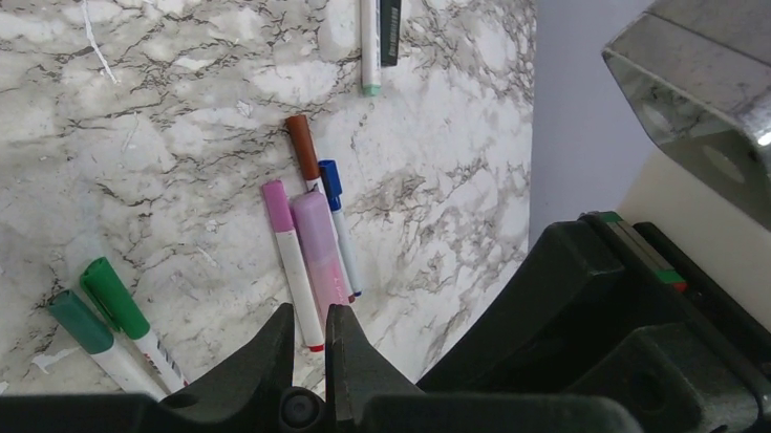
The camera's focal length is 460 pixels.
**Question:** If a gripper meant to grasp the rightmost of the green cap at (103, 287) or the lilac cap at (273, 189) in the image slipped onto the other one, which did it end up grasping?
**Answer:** the green cap

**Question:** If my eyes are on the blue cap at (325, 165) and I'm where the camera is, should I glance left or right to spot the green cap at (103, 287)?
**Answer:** left

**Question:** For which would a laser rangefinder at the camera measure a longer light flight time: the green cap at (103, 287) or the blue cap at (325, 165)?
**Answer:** the blue cap

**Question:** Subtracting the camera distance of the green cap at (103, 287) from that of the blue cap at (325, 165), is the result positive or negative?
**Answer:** positive

